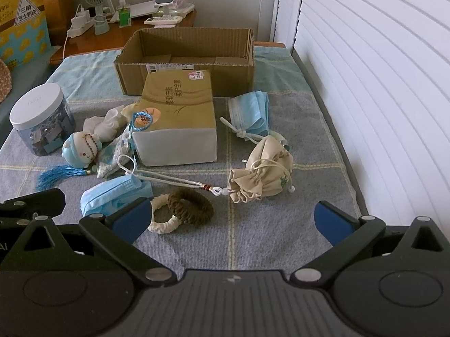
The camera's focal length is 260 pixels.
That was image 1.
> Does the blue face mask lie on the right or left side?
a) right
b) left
b
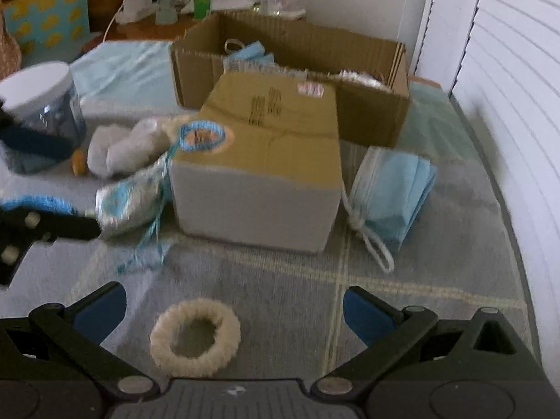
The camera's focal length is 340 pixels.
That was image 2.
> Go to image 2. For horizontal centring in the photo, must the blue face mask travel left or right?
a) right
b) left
b
